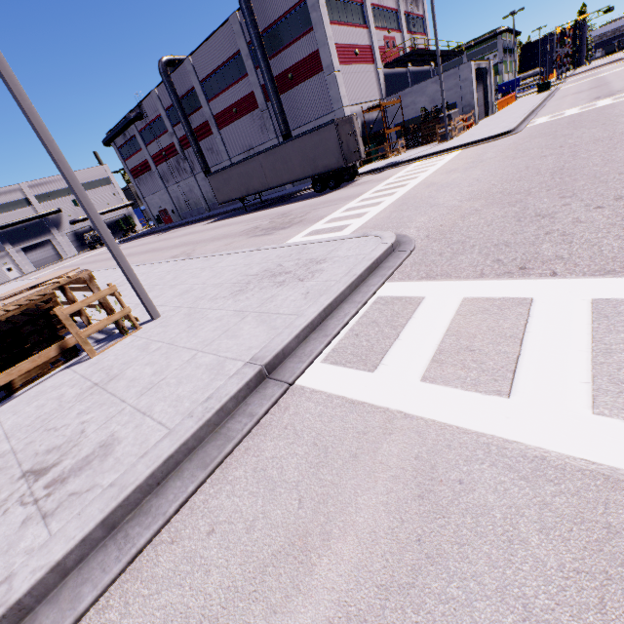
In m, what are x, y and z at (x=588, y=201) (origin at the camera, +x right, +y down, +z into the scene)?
(5.49, -2.20, 6.19)

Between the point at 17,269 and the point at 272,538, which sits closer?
the point at 272,538

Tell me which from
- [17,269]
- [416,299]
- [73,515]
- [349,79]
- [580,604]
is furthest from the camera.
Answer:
[17,269]

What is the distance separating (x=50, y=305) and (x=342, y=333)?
9116mm

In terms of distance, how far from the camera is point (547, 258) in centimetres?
478

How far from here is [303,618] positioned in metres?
1.96

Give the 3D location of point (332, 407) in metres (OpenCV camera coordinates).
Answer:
(0.23, 1.06, 3.48)

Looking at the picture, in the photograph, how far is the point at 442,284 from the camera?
513 cm

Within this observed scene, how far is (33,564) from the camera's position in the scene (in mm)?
2578

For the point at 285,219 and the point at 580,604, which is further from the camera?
the point at 285,219

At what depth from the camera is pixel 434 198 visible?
1041 centimetres

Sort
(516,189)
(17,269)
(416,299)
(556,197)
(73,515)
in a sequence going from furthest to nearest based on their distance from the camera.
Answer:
(17,269)
(516,189)
(556,197)
(416,299)
(73,515)

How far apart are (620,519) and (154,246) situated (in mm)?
30881

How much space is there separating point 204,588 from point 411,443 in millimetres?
1948

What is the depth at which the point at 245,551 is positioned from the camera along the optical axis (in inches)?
95.3

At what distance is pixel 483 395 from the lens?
2982 millimetres

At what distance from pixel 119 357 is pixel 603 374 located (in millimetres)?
7179

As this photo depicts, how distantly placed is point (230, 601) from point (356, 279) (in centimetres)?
473

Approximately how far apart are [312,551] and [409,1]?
50.6m

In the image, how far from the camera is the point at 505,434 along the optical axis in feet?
8.46

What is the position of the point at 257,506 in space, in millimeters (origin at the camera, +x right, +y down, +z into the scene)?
(-471, 1694, 2717)

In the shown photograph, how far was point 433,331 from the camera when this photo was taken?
411 centimetres

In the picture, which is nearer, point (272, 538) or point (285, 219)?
point (272, 538)
